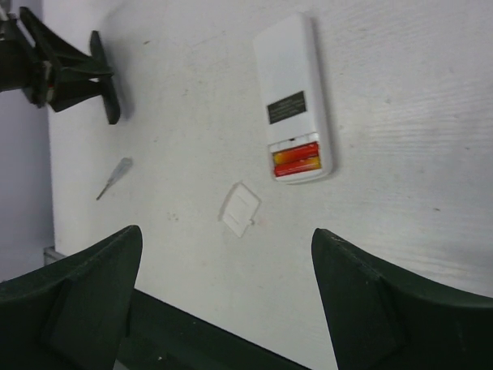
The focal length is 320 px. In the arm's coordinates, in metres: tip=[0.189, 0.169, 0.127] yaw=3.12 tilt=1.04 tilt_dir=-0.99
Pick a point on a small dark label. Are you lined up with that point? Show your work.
Small dark label: at (292, 105)
Where the gripper would land if lowered straight down: (346, 208)
Gap right in the picture ≈ -0.039 m
Gap up in the picture ≈ 0.079 m
Picture right, in the arm's axes = (cos(yaw), sin(yaw)) = (cos(3.12), sin(3.12)) = (-1.000, 0.022)
Picture up, in the arm's axes = (-sin(yaw), cos(yaw)) = (-0.022, -1.000)
Move = gap right × picture right + gap up × picture up = -0.039 × (-1.000, 0.022) + 0.079 × (-0.022, -1.000) = (0.037, -0.080) m
Target = tip + move = (0.189, 0.169) + (0.037, -0.080) = (0.226, 0.089) m
Distance to move = √(0.037² + (-0.080)²) = 0.088 m
Lined up (within 0.02 m)? 0.088 ≥ 0.02, so no
